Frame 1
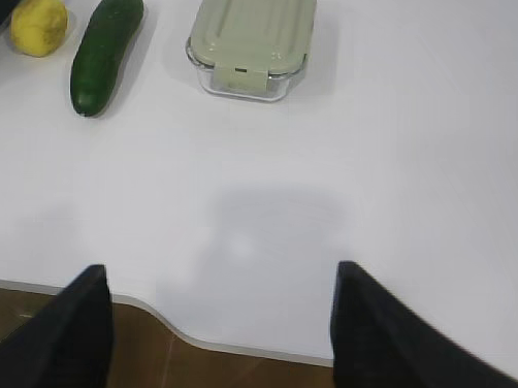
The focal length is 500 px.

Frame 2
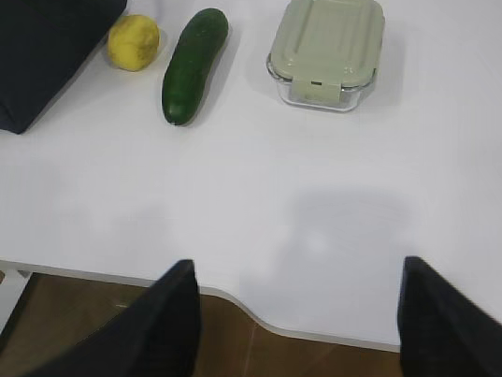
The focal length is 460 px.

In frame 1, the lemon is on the left.
